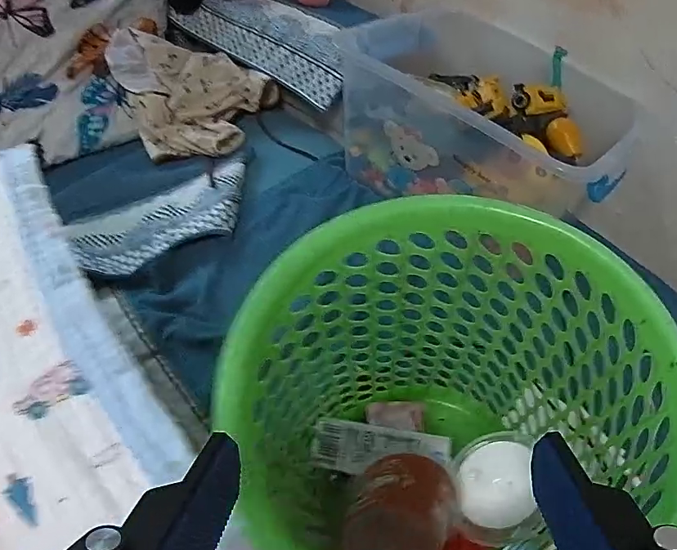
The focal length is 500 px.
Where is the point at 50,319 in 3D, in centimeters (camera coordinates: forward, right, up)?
(28.4, -18.5, -2.5)

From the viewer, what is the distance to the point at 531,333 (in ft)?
1.203

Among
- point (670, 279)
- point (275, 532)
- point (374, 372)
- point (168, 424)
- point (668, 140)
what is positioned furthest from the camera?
point (670, 279)

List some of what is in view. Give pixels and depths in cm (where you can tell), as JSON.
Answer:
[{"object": "red snack canister", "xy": [396, 522], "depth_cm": 24.8}, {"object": "clear toy box", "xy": [489, 115]}, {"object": "white round cup", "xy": [494, 481], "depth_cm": 30.5}, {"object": "butterfly blanket", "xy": [33, 56], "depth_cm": 81.0}, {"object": "green perforated basket", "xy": [629, 319], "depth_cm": 28.2}]

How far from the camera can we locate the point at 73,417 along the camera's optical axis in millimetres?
245

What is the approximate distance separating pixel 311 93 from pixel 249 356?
2.369ft

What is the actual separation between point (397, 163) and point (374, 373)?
0.421 metres

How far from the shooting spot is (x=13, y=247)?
0.322 meters

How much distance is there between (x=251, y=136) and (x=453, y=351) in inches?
25.93

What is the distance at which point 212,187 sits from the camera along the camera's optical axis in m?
0.797

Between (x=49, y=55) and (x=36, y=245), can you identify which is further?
(x=49, y=55)

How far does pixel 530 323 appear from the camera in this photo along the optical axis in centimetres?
35.9

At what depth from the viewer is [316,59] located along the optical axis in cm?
86.1

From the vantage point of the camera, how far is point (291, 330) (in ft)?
0.977

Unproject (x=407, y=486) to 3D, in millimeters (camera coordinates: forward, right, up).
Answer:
(285, 41, -129)

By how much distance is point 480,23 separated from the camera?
2.659 ft

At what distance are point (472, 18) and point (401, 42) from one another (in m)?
0.148

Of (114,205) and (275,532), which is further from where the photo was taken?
(114,205)
